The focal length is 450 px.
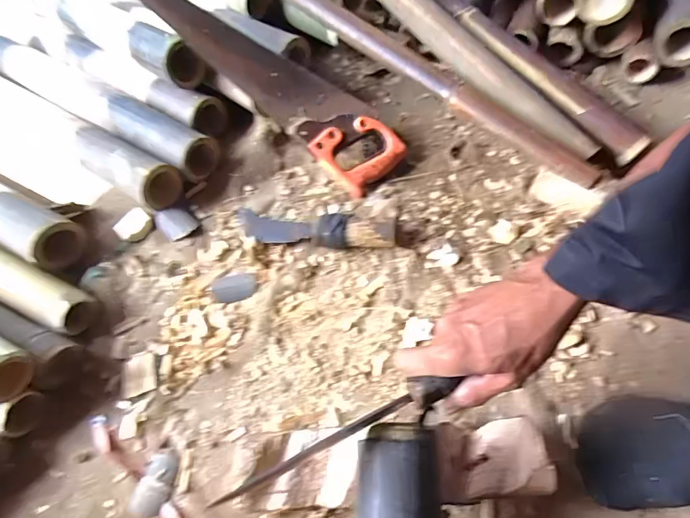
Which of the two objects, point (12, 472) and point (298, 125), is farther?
point (298, 125)

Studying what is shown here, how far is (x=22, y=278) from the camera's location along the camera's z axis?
1.887ft

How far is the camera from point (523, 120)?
2.046 feet

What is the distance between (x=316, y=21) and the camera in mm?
741

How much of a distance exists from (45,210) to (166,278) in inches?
7.97

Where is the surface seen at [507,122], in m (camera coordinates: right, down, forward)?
(0.224, -0.189, 0.614)

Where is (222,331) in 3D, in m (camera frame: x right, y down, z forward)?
(-0.155, 0.092, 0.565)

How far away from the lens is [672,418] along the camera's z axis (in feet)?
1.452

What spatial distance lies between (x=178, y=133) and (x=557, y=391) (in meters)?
0.623

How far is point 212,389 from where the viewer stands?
529 mm

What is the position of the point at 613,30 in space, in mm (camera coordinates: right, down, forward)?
(432, -369, 717)

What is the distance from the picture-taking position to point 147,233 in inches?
25.72

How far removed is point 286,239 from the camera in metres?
0.624

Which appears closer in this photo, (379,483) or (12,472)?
(379,483)

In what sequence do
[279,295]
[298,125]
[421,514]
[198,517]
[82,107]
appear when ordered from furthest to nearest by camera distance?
1. [82,107]
2. [298,125]
3. [279,295]
4. [198,517]
5. [421,514]

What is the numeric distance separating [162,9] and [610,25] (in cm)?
69.4

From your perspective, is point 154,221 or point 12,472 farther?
point 154,221

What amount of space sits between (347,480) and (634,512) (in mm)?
282

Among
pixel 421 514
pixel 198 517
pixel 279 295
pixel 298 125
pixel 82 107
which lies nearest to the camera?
pixel 421 514

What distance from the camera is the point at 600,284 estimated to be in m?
0.314

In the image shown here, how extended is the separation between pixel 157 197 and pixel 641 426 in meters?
0.658

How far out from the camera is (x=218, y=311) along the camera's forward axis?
58.1 centimetres

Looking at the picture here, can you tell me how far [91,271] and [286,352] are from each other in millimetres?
301
